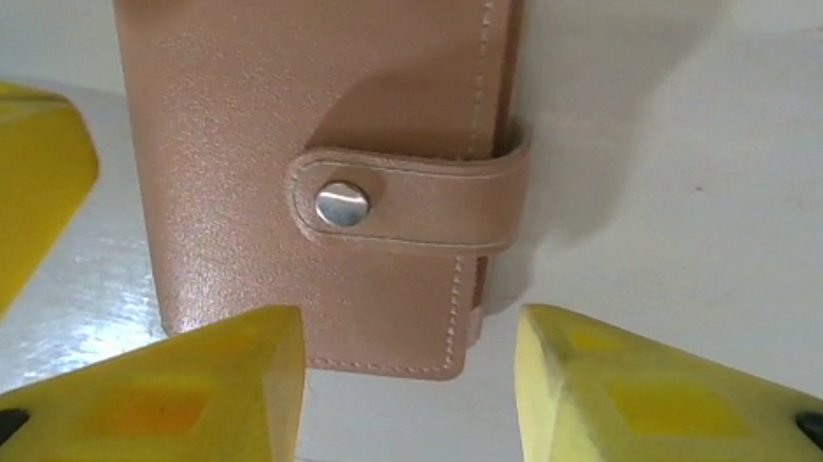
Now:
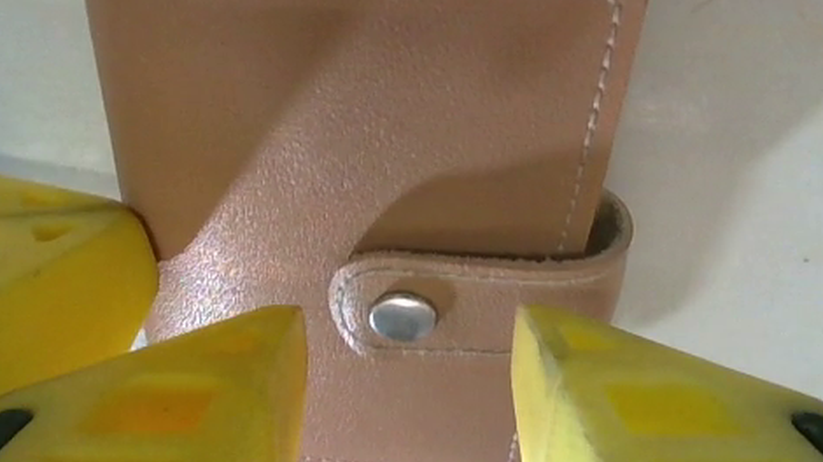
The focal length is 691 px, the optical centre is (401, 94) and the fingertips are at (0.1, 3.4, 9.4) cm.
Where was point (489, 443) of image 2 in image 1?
[428, 336]
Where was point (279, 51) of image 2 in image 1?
out of view
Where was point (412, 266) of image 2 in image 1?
[349, 159]
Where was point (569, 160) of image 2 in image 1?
[469, 68]
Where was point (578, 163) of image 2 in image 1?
[477, 72]
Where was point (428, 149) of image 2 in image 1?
[358, 58]
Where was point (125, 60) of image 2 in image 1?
out of view
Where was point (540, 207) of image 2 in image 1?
[450, 110]
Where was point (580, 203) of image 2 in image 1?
[482, 108]
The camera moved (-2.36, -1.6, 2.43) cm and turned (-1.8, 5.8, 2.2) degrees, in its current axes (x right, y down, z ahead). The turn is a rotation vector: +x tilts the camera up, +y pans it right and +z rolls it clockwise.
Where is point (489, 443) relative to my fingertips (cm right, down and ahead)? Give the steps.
Same point in image 1: (428, 336)
Lens distortion: small
Corrected for the turn = (428, 336) rotated by (1.8, -5.8, -2.2) degrees = (367, 312)
Shift in y = 312 - 443 = -131 px
Pixels from centre = 312 - 94 = 218 px
Depth = (focal length * move down - pixels from centre * move ahead) / shift = (691 * (-1.6) - 218 * 2.43) / (-131) = (-1105.6 - 529.74) / (-131) = -1635.34 / (-131) = 12.5 cm
Right of the camera = (x - centre x) * depth / focal length = (489 - 401) * 12.5 / 691 = 1.6 cm
Down from the camera = (y - centre y) * depth / focal length = (443 - 94) * 12.5 / 691 = 6.3 cm
Offset = (right, down, depth) - fingertips = (1.6, 6.3, 12.5) - (0.1, 3.4, 9.4) = (1.5, 2.9, 3.1) cm
If I closed now, would that point be between the fingertips? no
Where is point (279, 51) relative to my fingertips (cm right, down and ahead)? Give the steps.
Same point in image 1: out of view, so can't triangulate
Estimated depth ~ 8.7 cm
Right of the camera = (x - centre x) * depth / focal length = (279 - 401) * 8.7 / 691 = -1.5 cm
Down from the camera = (y - centre y) * depth / focal length = (51 - 94) * 8.7 / 691 = -0.5 cm
Offset = (right, down, depth) - fingertips = (-1.5, -0.5, 8.7) - (0.1, 3.4, 9.4) = (-1.6, -3.9, -0.7) cm
If I closed now, would that point be between the fingertips? no
